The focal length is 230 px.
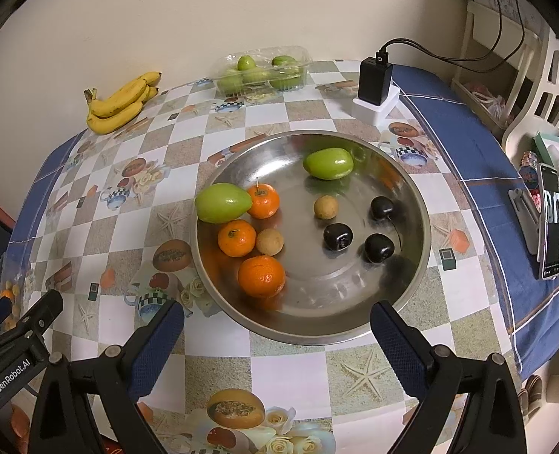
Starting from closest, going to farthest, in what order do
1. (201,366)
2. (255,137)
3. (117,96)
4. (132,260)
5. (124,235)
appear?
(201,366) < (132,260) < (124,235) < (255,137) < (117,96)

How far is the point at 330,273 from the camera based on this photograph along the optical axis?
21.3 cm

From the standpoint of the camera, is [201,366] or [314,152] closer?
[201,366]

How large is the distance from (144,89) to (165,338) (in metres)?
0.562

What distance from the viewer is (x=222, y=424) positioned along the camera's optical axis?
146mm

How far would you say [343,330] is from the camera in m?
0.161

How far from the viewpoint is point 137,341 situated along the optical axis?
6.6 centimetres

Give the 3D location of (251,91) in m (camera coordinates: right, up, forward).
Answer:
(-0.052, 0.253, 0.377)

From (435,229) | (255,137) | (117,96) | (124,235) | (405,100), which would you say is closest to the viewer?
(435,229)

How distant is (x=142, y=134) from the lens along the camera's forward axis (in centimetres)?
37.2

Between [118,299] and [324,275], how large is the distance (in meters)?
0.238

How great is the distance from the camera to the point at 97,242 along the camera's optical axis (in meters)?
0.263

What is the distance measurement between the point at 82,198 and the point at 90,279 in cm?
18.7

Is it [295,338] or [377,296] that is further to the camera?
[377,296]

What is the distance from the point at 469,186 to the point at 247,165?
30.7 centimetres

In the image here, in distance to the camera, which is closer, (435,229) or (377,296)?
(377,296)

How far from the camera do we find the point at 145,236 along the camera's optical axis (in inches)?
10.11

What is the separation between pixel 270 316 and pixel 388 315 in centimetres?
12.2

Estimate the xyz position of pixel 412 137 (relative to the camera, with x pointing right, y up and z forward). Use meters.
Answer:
(0.204, 0.139, 0.293)

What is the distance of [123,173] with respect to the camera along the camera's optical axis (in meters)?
0.324

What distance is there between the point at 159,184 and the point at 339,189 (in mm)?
243

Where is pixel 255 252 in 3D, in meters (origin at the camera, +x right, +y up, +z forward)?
(-0.023, -0.025, 0.225)

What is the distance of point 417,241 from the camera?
0.629 ft
